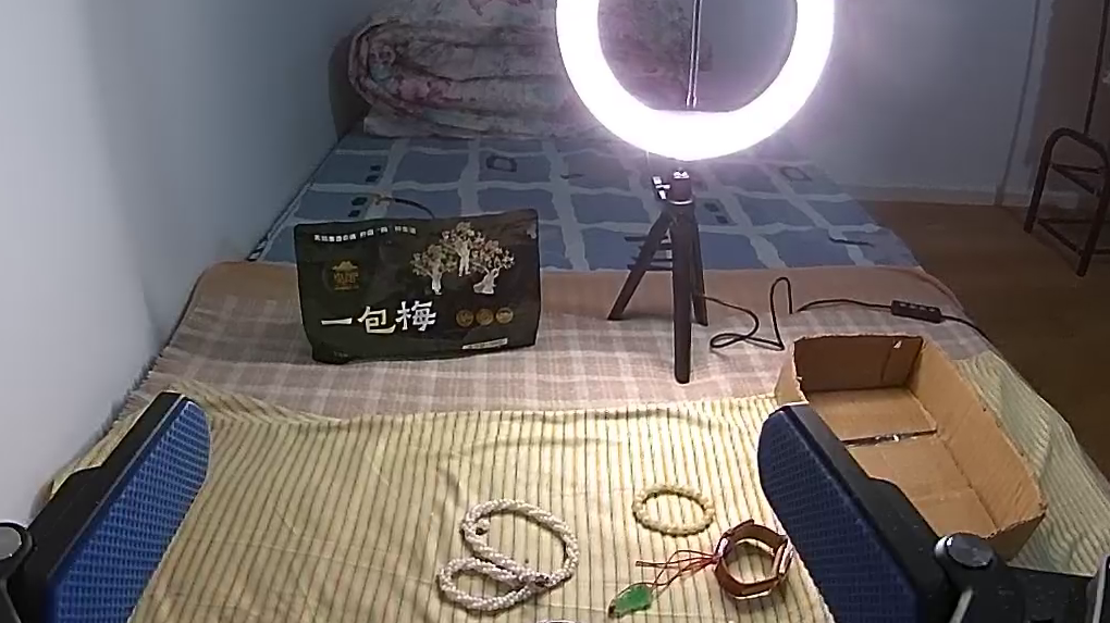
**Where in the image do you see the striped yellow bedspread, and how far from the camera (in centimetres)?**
312,615, 38.4cm

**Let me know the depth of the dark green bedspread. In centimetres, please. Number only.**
not in this picture

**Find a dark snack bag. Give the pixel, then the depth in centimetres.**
421,300, 65.5cm

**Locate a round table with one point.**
not in this picture

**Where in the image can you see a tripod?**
681,252

